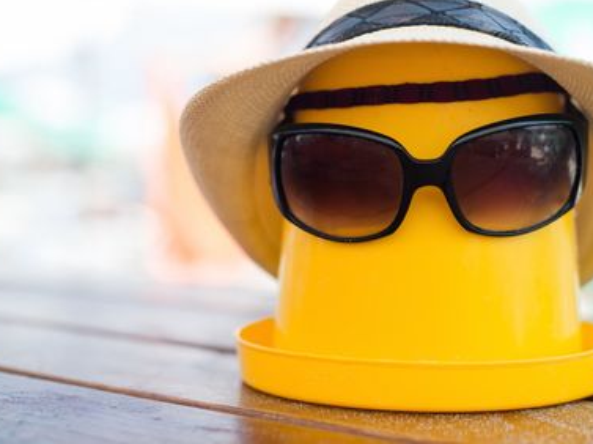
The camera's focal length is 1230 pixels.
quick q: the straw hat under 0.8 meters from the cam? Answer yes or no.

Yes

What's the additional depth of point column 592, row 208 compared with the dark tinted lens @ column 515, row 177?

Approx. 0.090 meters

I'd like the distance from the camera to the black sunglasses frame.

Approx. 0.553 meters

